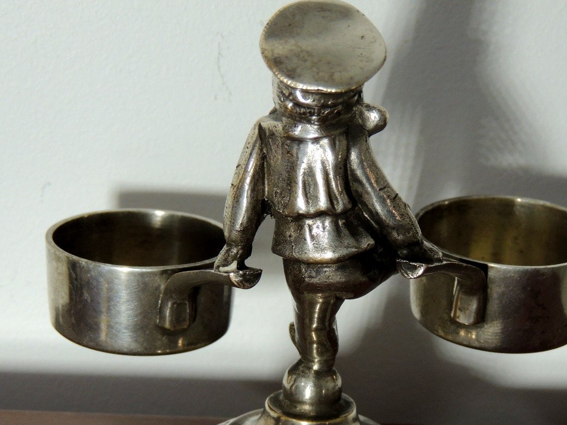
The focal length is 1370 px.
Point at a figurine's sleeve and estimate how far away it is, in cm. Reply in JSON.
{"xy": [245, 193], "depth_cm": 28.8}
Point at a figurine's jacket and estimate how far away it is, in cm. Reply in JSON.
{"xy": [316, 189], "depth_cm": 28.1}
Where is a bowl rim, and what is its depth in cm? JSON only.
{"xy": [515, 199], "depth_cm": 33.8}
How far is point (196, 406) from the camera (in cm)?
39.6
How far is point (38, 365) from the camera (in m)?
0.387
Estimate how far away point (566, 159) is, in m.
0.371
